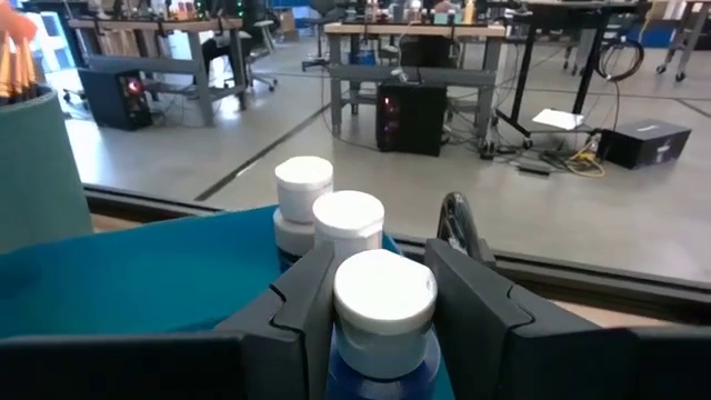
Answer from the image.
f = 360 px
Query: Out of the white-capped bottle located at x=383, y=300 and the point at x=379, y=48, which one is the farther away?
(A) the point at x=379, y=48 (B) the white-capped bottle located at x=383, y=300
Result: A
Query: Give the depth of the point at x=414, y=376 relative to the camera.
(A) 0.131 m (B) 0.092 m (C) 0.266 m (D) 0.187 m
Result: B
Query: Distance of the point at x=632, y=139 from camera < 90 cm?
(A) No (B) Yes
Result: A
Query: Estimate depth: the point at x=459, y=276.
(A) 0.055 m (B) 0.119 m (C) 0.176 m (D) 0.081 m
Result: D
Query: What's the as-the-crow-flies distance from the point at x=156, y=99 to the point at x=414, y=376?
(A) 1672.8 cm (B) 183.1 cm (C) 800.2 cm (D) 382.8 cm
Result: D
